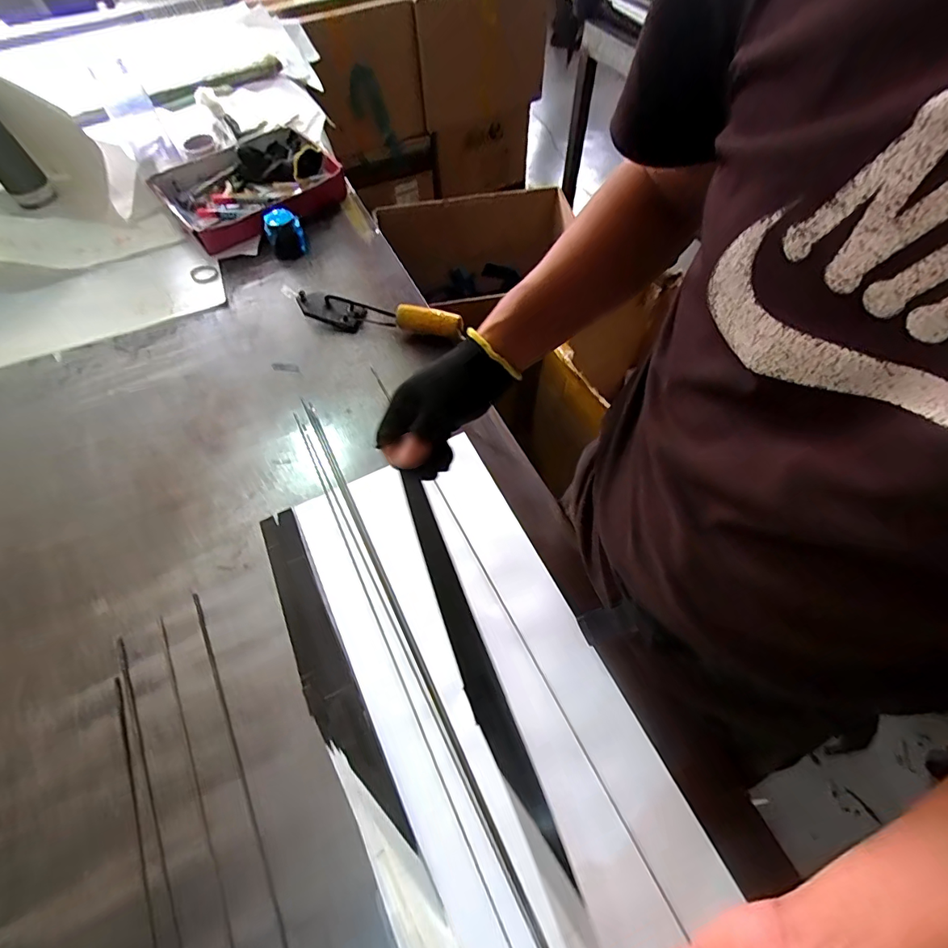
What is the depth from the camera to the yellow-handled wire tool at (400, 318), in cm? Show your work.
Edge pixels: (300, 308), (466, 329)
True size parallel to the image plane: about 26.3 cm
Size in pixels = sqrt((466 - 300)^2 + (329 - 308)^2) = 167 px
Focal length: about 470 px
Distance from the camera = focal length * true size / size in pixels = 470 * 26.3 / 167 = 74.0 cm
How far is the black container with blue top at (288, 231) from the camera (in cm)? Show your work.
Edge pixels: (274, 208), (296, 260)
True size parallel to the image plane: about 10.2 cm
Size in pixels = sqrt((296 - 274)^2 + (260 - 208)^2) = 56 px
Distance from the camera = focal length * true size / size in pixels = 470 * 10.2 / 56 = 85.6 cm
